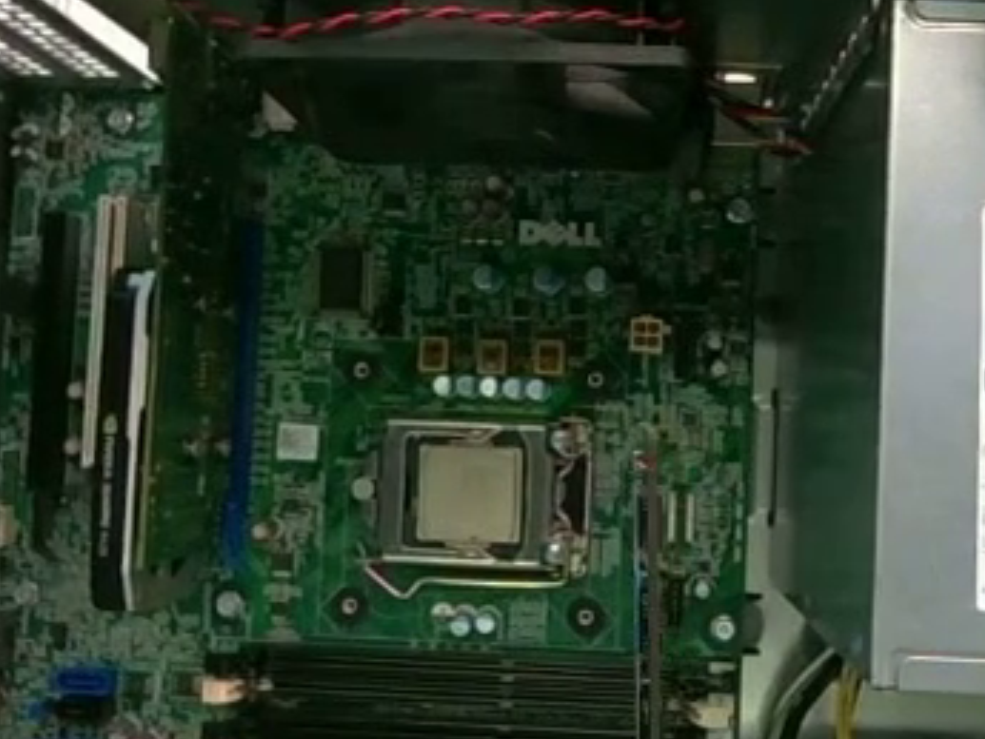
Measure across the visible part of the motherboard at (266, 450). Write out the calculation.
True span ≈ 24.1 cm
Endpoints: (1, 426), (749, 495)
Span in pixels = √((749 - 1)² + (495 - 426)²) = 751 px
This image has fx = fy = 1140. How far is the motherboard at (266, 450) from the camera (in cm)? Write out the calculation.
Depth = focal length × true span / span in pixels = 1140 × 24.1 / 751 = 36.6 cm
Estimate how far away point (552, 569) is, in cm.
35.4
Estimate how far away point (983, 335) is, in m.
0.217
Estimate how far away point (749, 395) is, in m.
0.359
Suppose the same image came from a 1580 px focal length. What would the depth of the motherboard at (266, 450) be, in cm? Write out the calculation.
Depth = focal length × true span / span in pixels = 1580 × 24.1 / 751 = 50.7 cm
